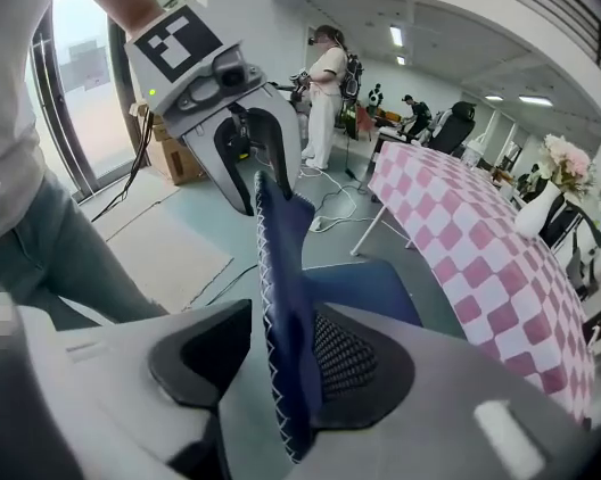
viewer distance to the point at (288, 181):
15.5 cm
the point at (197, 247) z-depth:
102.1 cm
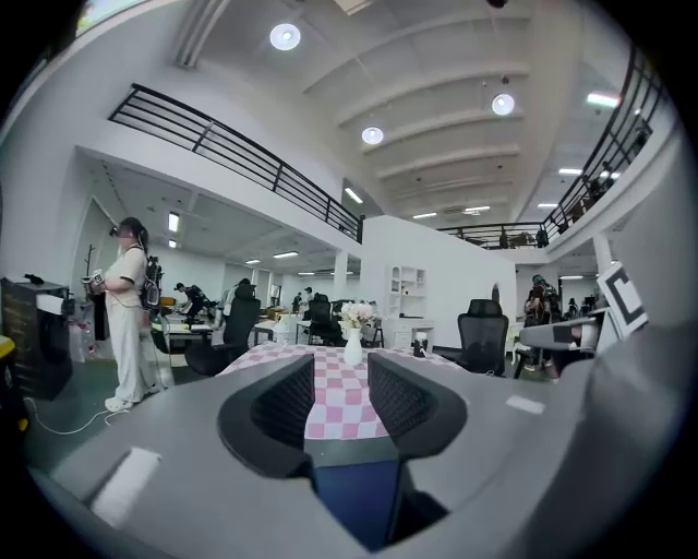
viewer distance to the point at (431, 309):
352.6 cm
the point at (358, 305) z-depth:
82.6 cm
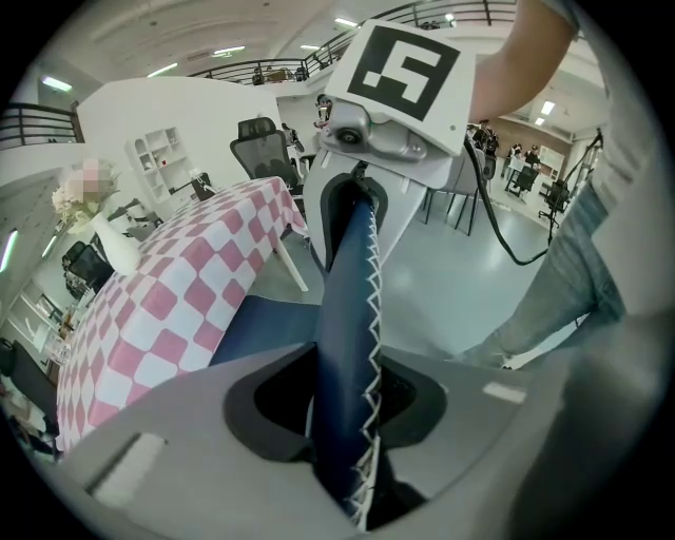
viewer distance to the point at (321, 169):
12.3 cm
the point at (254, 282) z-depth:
124.0 cm
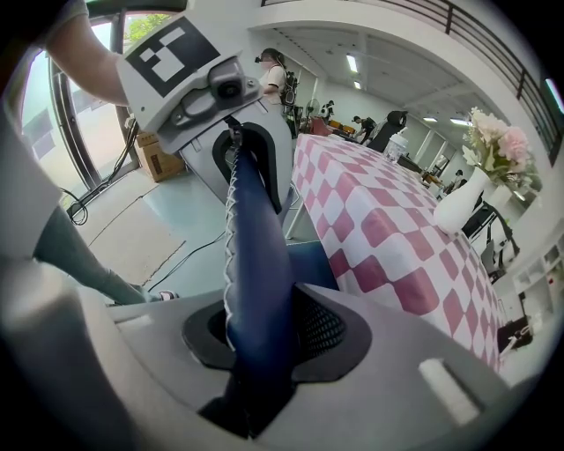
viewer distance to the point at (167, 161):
128.6 cm
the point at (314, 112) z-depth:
390.6 cm
